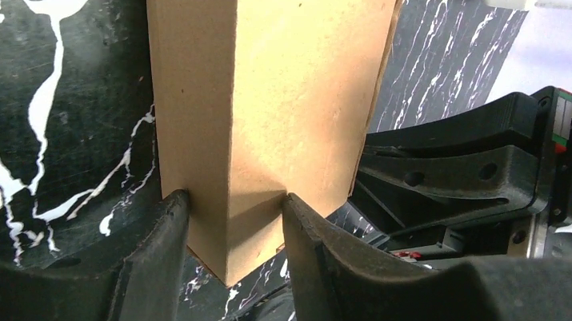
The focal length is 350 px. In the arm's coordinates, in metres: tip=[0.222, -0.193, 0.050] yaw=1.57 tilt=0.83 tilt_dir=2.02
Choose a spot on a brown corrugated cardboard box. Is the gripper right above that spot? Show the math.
Brown corrugated cardboard box: pixel (270, 34)
Spot straight below the gripper: (234, 199)
Offset right in the image ≈ -0.003 m
Offset up in the image ≈ 0.072 m
Image right, in the arm's axes = (cos(yaw), sin(yaw)) = (cos(1.57), sin(1.57)) = (0.001, 1.000)
Image up, in the arm's axes = (-sin(yaw), cos(yaw)) = (-1.000, 0.001)
Move = offset right × image right + offset up × image up = -0.003 × (0.001, 1.000) + 0.072 × (-1.000, 0.001) = (-0.072, -0.003) m
New position = tip + move = (0.222, -0.193) + (-0.072, -0.003) = (0.150, -0.196) m
Distance to move = √((-0.072)² + (-0.003)²) = 0.072 m
Lined up (within 0.02 m)? 0.072 ≥ 0.02, so no
